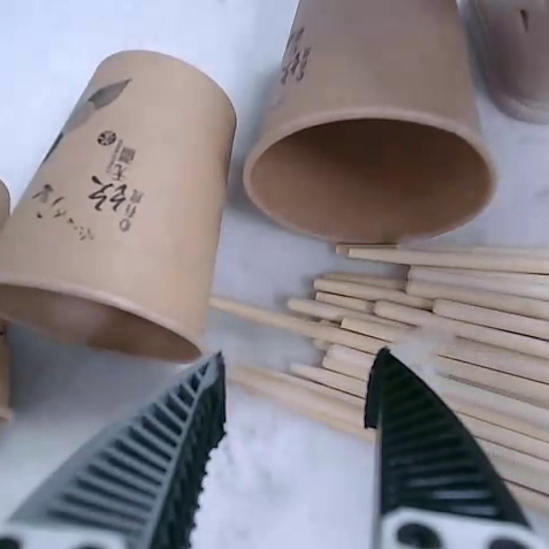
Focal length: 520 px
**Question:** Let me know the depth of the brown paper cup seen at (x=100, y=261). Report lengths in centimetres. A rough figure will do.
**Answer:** 13 centimetres

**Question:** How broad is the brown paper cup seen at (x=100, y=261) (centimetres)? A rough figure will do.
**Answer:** 6 centimetres

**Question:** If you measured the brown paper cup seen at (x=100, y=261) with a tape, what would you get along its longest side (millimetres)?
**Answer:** 103 millimetres

